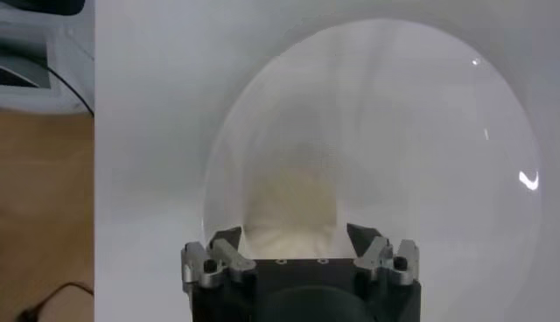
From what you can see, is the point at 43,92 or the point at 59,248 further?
the point at 59,248

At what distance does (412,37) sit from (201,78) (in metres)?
0.177

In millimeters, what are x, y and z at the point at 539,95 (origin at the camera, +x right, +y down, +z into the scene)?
(261, -72, 290)

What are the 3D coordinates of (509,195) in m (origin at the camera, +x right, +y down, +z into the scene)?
(0.222, 0.028, 0.278)

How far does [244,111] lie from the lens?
22.9 cm

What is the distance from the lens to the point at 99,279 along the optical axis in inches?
9.24

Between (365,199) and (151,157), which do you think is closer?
(151,157)

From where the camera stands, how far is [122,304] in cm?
23.9

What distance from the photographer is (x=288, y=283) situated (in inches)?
5.61

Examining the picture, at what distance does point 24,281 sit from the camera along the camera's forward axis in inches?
36.86

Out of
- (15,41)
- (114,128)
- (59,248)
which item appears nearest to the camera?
(114,128)

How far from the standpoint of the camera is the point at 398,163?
26.6cm

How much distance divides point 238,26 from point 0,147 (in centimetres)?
104.5

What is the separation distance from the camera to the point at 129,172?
233 mm

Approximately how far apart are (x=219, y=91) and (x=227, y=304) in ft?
0.552

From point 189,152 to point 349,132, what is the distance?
139 millimetres

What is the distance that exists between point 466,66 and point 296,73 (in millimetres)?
152

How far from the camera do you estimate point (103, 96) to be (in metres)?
0.225

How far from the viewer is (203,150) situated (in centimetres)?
24.1

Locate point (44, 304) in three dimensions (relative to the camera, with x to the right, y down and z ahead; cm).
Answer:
(-79.4, 45.9, 95.2)

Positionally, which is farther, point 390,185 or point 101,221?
point 390,185

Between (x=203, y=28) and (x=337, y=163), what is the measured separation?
15.9cm

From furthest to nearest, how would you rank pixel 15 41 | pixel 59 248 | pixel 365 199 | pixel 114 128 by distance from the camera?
1. pixel 59 248
2. pixel 15 41
3. pixel 365 199
4. pixel 114 128
